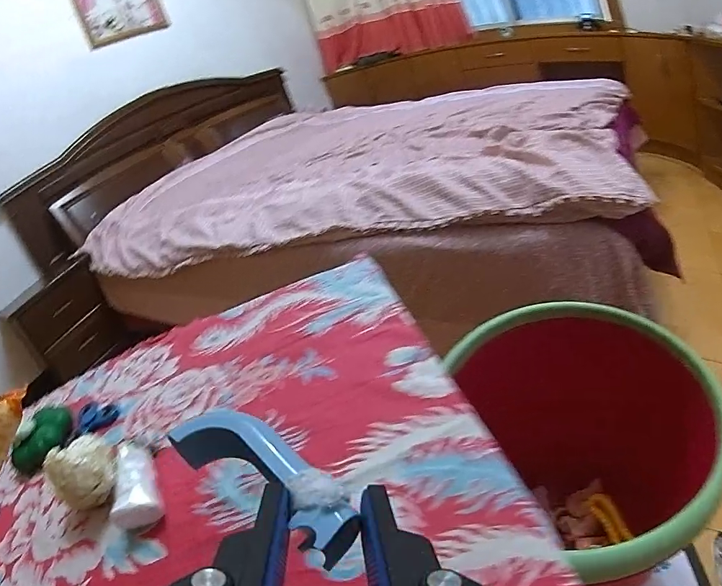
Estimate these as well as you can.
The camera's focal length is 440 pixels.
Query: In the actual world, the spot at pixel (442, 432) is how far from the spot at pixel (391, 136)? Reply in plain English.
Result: The segment joining the spot at pixel (442, 432) and the spot at pixel (391, 136) has a length of 56.1 inches.
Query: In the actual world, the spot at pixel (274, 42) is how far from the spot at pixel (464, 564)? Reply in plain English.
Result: The segment joining the spot at pixel (274, 42) and the spot at pixel (464, 564) has a length of 138.0 inches.
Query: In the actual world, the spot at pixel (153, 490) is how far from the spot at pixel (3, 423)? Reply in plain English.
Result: The segment joining the spot at pixel (153, 490) and the spot at pixel (3, 423) has a length of 6.5 inches.
